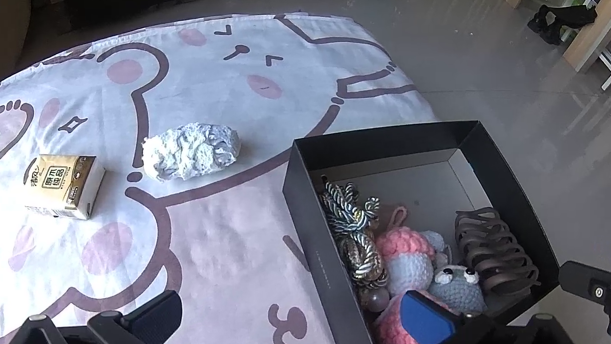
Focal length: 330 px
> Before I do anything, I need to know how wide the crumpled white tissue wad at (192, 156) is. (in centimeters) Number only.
4.4
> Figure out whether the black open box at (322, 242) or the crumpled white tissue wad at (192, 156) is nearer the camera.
black open box
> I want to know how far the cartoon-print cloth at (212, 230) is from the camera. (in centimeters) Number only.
26.4
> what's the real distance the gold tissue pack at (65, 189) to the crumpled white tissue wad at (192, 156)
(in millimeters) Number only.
117
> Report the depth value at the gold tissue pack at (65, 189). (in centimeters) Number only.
23.4
